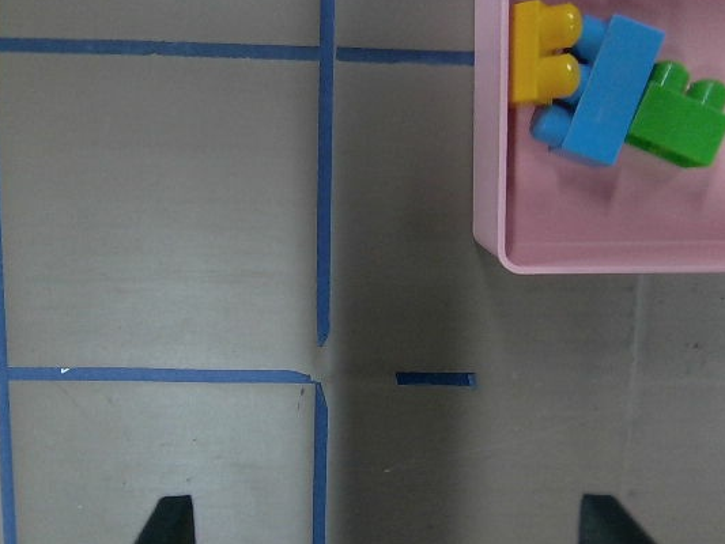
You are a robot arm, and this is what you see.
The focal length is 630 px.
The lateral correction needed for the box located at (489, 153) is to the right.
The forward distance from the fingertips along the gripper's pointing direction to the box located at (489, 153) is 26 centimetres.
